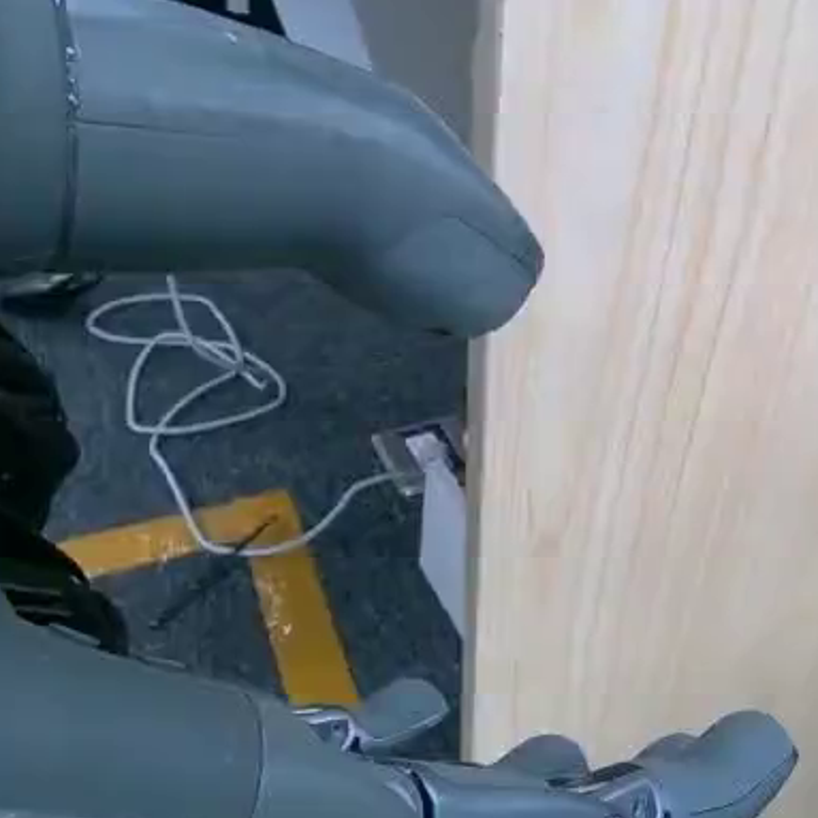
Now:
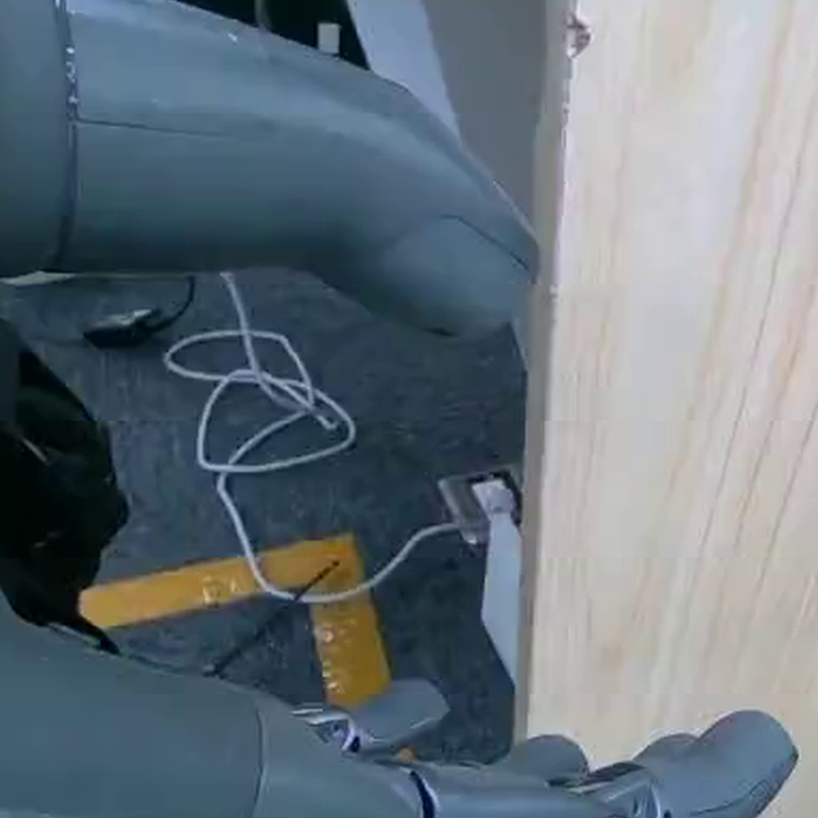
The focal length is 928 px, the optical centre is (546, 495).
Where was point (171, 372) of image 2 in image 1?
[95, 337]
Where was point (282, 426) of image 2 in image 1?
[212, 386]
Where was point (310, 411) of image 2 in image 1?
[239, 371]
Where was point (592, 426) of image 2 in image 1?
[528, 320]
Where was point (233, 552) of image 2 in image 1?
[170, 510]
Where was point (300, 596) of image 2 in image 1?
[239, 551]
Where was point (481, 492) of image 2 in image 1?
[414, 445]
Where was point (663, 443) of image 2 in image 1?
[590, 338]
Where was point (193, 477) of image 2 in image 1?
[124, 440]
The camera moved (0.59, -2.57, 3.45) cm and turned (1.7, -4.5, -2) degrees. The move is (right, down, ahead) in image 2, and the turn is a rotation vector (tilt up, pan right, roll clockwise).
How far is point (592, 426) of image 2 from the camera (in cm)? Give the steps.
Same point in image 1: (528, 320)
Lens distortion: small
With the camera's turn undone = (528, 320) rotated by (-1.7, 4.5, 2) degrees = (606, 349)
Shift in y = 349 - 426 = -77 px
Pixels from centre = 349 - 495 = -146 px
Depth = (focal length · move down - pixels from centre · move ahead) / shift = (928 · (-2.57) - (-146) · 3.45) / (-77) = (-2384.96 - (-503.7)) / (-77) = -1881.26 / (-77) = 24.4 cm
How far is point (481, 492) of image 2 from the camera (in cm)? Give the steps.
Same point in image 1: (414, 445)
Lens distortion: small
With the camera's turn undone = (414, 445) rotated by (-1.7, 4.5, 2) degrees = (489, 470)
Shift in y = 470 - 492 = -22 px
Pixels from centre = 470 - 495 = -25 px
Depth = (focal length · move down - pixels from centre · move ahead) / shift = (928 · (-2.57) - (-25) · 3.45) / (-22) = (-2384.96 - (-86.25)) / (-22) = -2298.71 / (-22) = 104.5 cm
